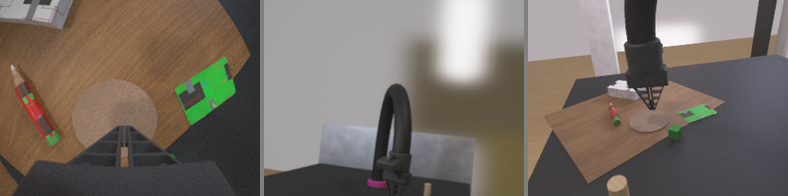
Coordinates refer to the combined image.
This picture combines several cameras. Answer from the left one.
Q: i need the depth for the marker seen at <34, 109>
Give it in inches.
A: Roughly 5.0 inches.
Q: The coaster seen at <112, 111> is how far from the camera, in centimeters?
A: Roughly 14.8 centimeters.
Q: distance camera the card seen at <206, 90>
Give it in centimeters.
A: Roughly 15.6 centimeters.
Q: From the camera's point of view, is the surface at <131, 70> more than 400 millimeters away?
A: Nope.
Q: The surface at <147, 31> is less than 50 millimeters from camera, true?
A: Nope.
